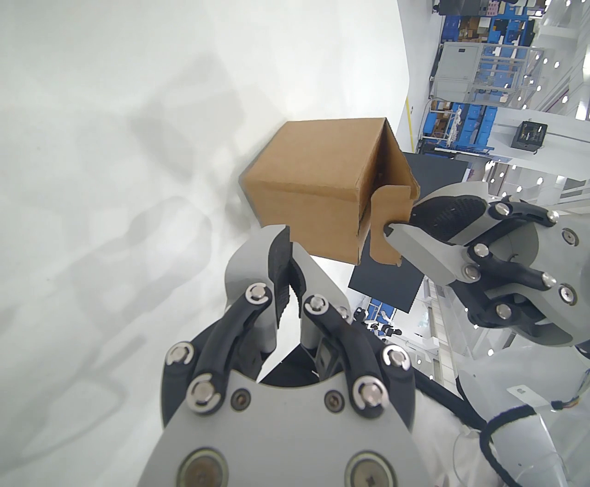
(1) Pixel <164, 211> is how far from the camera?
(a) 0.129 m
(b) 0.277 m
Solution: (a)
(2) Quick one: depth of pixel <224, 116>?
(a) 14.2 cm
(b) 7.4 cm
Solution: (a)
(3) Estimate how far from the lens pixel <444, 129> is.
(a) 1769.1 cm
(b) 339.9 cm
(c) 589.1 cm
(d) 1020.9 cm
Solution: (c)
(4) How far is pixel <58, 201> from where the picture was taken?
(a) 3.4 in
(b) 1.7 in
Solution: (a)
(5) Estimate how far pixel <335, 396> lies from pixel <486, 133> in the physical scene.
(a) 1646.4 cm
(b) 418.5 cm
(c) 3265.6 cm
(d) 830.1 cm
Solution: (d)
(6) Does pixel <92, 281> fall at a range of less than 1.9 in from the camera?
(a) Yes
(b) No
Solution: (b)
